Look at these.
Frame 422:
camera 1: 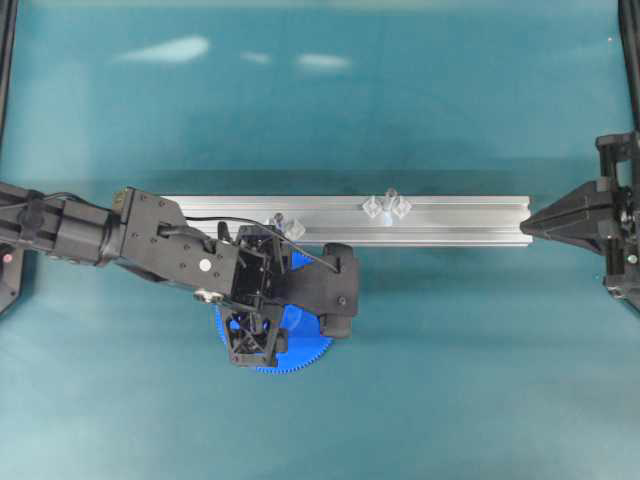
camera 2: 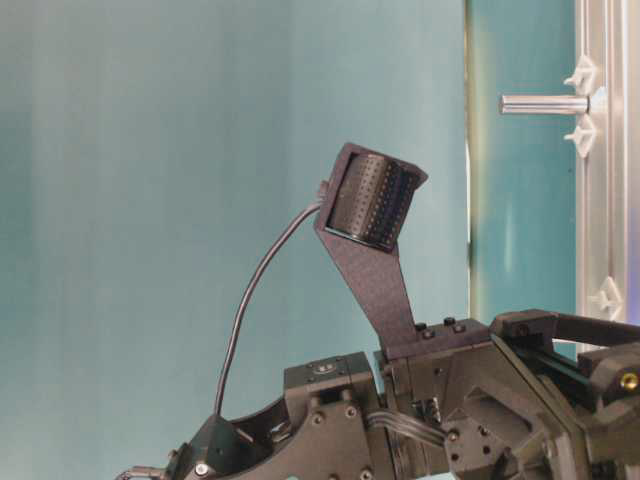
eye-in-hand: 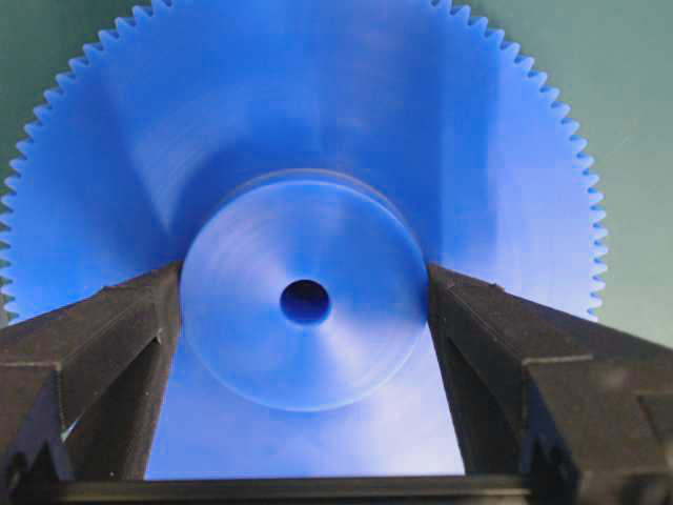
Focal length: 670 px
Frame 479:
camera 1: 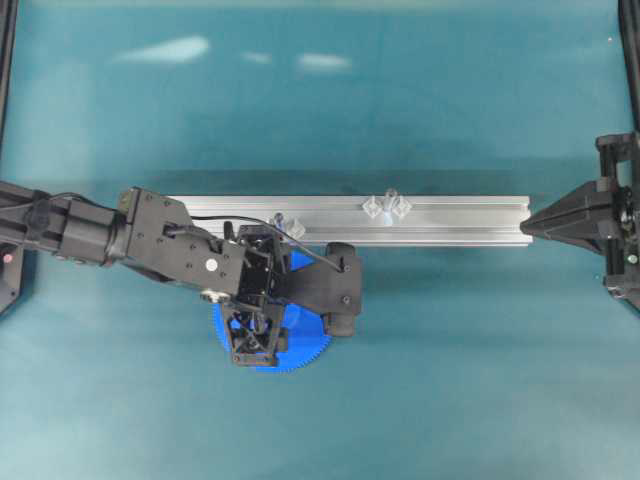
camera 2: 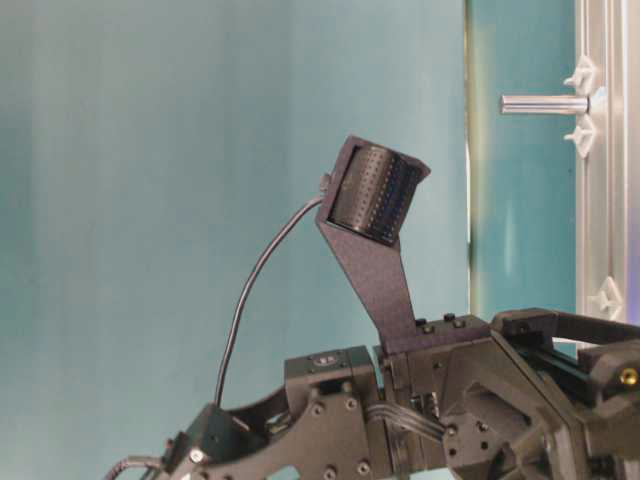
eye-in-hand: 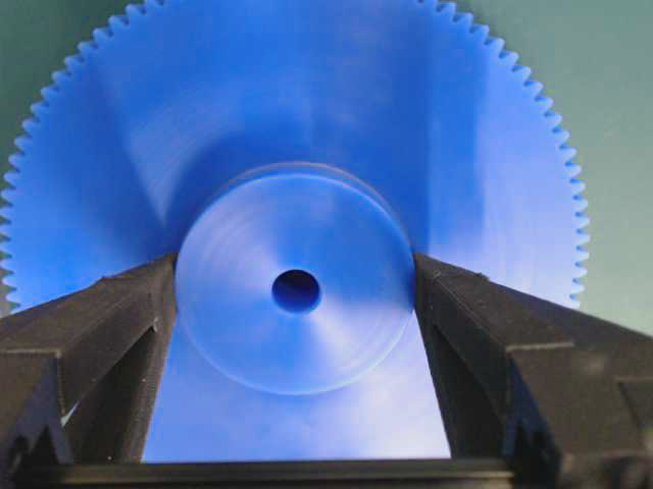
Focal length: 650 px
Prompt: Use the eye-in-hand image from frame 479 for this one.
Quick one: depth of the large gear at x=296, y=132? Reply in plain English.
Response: Along the camera's viewing axis, the large gear at x=296, y=132 is 0.17 m out.

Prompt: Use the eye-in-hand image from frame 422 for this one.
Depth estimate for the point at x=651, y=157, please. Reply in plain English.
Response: The distance between the camera and the point at x=651, y=157 comes out to 0.18 m.

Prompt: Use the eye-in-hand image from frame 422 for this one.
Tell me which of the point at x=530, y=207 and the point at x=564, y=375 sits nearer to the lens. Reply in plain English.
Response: Between the point at x=564, y=375 and the point at x=530, y=207, the nearer to the camera turns out to be the point at x=564, y=375.

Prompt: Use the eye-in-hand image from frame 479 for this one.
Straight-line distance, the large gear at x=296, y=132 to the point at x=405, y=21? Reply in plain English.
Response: In the real scene, the large gear at x=296, y=132 and the point at x=405, y=21 are separated by 0.04 m, point to point.

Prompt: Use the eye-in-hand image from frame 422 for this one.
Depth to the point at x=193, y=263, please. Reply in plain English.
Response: The distance between the lens and the point at x=193, y=263 is 0.16 m.

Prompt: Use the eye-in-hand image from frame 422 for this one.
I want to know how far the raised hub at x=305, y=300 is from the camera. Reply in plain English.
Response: Looking through the camera, the raised hub at x=305, y=300 is about 0.18 m away.

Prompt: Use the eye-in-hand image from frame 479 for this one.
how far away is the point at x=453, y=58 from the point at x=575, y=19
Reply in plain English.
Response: The vector from the point at x=575, y=19 to the point at x=453, y=58 has a length of 0.04 m.

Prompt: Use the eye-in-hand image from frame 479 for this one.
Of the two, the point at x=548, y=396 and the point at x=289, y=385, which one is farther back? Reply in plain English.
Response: Between the point at x=548, y=396 and the point at x=289, y=385, the more distant from the lens is the point at x=289, y=385.

